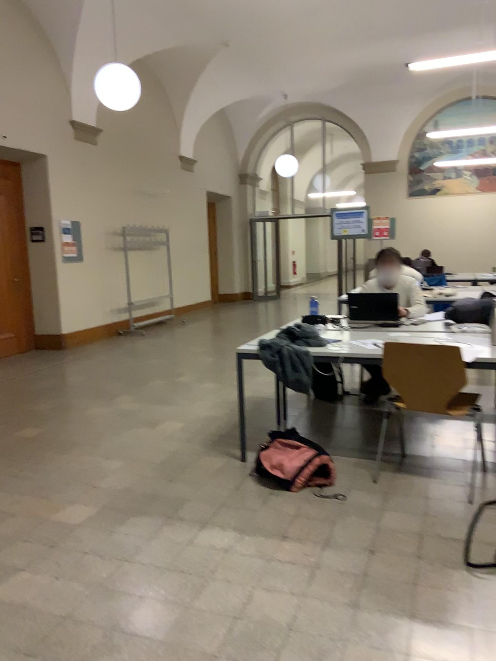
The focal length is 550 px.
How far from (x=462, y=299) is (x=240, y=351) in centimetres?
177

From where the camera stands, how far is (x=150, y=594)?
2.12 m

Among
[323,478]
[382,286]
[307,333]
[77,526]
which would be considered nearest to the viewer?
[77,526]

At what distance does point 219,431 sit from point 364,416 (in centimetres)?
114

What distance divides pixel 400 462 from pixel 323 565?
1.25 m

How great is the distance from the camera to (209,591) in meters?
2.13

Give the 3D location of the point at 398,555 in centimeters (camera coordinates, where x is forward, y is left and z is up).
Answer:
(236, -65, -100)

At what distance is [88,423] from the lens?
4.23 meters

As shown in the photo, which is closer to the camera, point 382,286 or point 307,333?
point 307,333

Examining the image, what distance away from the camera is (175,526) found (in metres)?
2.63

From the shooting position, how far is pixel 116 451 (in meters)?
3.63

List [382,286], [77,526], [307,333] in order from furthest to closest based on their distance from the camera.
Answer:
[382,286], [307,333], [77,526]

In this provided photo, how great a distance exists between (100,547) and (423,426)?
2.42 meters

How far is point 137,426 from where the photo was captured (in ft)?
13.6

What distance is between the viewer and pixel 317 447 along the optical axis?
3.33 m

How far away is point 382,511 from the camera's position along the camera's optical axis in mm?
2754

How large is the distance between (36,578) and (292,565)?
1051mm

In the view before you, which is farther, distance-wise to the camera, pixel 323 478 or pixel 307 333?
pixel 307 333

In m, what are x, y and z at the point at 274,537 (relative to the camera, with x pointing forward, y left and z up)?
(2.52, -0.12, -0.98)

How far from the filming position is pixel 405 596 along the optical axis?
2.07 meters

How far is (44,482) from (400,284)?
296 cm

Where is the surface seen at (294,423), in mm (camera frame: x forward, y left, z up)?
(4188, -363, -766)
